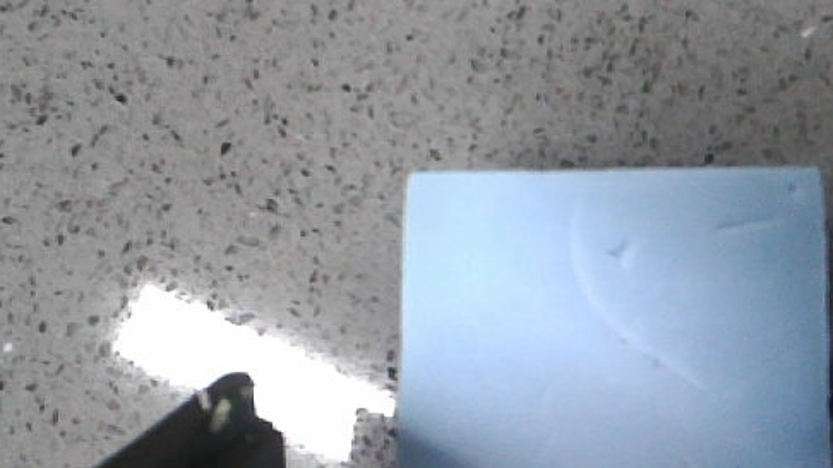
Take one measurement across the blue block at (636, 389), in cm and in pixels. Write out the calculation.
Physical size ≈ 5.9 cm
Edge pixels: (400, 389), (828, 389)
Size in the image = 828 - 400 = 428 px
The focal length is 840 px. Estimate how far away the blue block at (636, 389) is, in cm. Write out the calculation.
Depth = focal length × physical size / size in the image = 840 × 5.9 / 428 = 11.6 cm
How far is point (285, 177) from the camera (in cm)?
18.2
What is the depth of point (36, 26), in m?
0.19
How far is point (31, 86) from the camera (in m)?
0.19
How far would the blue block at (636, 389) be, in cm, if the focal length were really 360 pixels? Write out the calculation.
Depth = focal length × physical size / size in the image = 360 × 5.9 / 428 = 5.0 cm
